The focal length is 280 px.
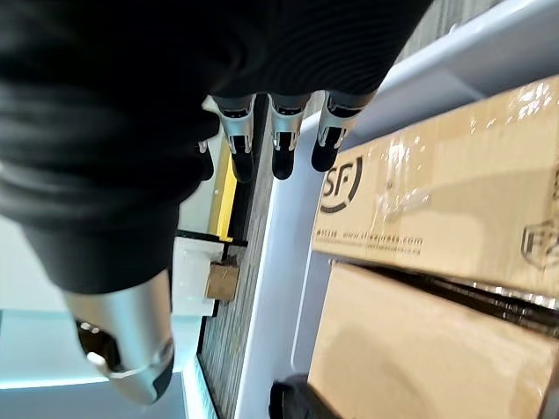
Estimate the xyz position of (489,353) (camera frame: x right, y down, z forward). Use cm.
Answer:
(15.7, 10.8, 21.1)

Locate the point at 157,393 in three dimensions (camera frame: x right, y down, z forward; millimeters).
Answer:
(-34, 51, 73)

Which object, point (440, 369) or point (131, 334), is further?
point (440, 369)

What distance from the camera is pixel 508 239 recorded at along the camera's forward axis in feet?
0.657

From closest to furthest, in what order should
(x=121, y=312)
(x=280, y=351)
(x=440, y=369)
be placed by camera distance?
(x=121, y=312) → (x=440, y=369) → (x=280, y=351)

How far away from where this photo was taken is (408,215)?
274 mm

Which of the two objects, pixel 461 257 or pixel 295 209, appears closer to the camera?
pixel 461 257

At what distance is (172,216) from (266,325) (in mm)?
379

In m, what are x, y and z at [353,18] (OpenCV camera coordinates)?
(0.017, -0.044, 0.067)

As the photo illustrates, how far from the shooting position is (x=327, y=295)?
0.372m

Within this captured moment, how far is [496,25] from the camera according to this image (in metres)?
0.188

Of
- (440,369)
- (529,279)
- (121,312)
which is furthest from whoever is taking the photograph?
(440,369)

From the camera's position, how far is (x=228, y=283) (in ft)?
4.635

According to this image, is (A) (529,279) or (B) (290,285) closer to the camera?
(A) (529,279)

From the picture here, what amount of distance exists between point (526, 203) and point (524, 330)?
0.089 meters

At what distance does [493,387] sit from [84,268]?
0.273 metres

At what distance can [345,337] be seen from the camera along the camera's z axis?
33.2 cm

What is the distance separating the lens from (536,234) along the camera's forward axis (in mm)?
188

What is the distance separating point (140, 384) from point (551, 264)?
232 mm

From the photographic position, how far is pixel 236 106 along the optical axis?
0.128 metres

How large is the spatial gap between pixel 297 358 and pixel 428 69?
398 mm

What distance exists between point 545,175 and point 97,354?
258mm

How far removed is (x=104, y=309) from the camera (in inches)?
2.26
